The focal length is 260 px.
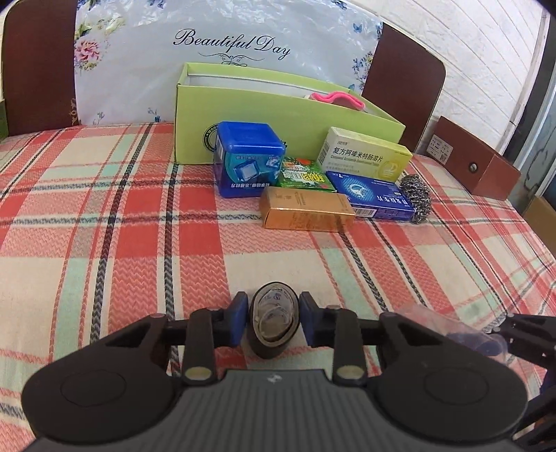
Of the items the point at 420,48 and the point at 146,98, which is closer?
the point at 146,98

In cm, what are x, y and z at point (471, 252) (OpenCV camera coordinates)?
(28.7, 2.6, 29.4)

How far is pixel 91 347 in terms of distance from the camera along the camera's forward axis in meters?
0.06

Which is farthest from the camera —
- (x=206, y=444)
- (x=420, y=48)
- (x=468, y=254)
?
(x=420, y=48)

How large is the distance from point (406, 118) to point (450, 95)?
0.607 ft

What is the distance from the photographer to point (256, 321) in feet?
0.43

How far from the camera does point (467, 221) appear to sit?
36.0cm

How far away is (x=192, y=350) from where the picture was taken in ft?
0.23

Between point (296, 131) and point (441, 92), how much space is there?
19.11 inches

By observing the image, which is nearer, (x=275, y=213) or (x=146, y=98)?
(x=275, y=213)

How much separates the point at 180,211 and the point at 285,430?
0.20 meters

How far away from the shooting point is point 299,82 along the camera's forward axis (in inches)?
14.41

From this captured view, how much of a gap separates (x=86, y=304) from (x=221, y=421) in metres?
0.14

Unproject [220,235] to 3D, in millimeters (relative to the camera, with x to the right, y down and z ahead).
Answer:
(-43, 1, 206)

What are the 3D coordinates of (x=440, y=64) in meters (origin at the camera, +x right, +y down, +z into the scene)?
(0.366, -0.375, 0.383)

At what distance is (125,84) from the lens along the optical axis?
29.1cm

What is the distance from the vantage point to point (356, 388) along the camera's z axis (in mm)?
55

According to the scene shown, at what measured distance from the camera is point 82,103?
0.922ft

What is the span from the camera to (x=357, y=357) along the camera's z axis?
67mm

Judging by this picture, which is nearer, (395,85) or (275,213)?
(275,213)

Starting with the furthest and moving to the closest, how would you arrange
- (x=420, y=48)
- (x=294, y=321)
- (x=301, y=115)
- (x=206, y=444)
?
(x=420, y=48)
(x=301, y=115)
(x=294, y=321)
(x=206, y=444)

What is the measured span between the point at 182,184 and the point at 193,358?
0.20 m

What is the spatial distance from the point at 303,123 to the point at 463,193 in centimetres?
41.0
